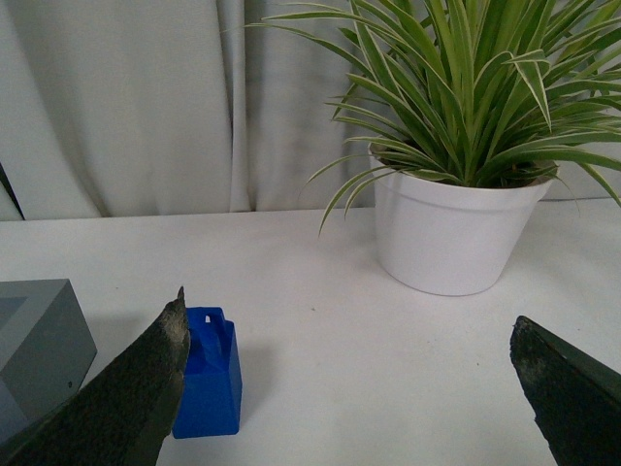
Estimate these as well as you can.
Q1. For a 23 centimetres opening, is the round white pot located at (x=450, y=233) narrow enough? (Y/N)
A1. Y

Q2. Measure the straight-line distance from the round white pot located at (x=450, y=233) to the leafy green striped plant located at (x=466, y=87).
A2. 12.7 centimetres

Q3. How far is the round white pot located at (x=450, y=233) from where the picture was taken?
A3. 35.8 centimetres

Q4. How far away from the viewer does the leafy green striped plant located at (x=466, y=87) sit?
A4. 31.7 centimetres

